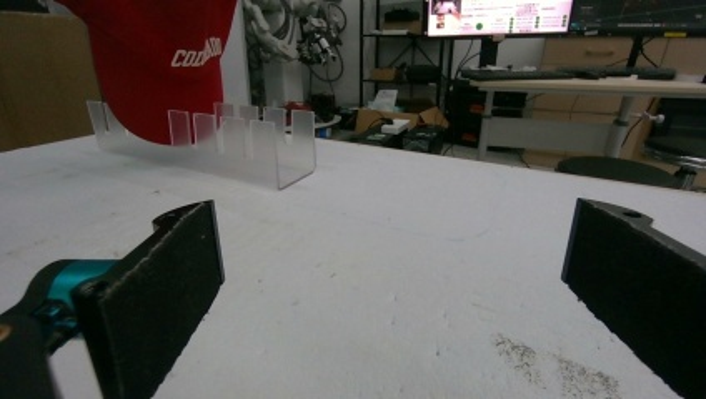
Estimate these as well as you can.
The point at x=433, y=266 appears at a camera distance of 0.24 metres.
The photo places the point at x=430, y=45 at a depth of 3.07 metres.
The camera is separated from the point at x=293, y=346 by 0.17 metres.
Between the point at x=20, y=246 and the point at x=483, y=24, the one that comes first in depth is the point at x=20, y=246.
